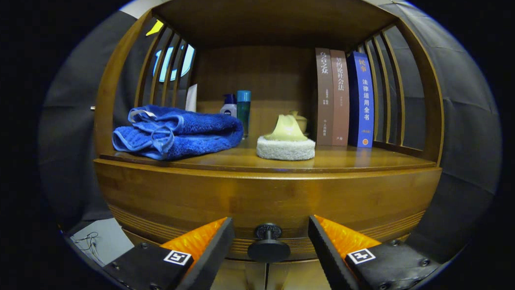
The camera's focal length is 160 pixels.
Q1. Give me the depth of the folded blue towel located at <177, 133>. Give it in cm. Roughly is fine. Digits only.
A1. 18

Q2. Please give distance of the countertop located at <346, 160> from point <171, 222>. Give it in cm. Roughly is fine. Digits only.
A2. 22

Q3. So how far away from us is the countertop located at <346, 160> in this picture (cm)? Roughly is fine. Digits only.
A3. 18

